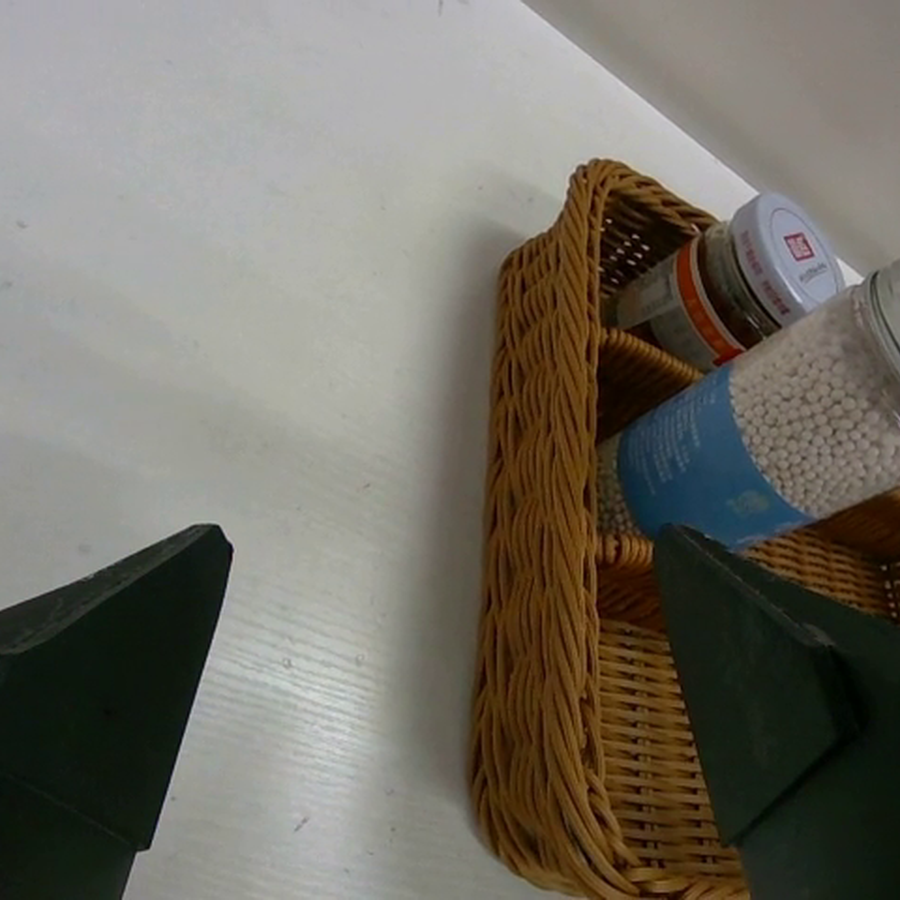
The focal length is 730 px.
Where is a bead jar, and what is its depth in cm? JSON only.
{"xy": [893, 385], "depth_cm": 18.7}
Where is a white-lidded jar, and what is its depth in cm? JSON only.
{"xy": [760, 270], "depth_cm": 27.4}
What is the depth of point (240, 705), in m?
0.211
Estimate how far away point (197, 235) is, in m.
0.266
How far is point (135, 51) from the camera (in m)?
0.284
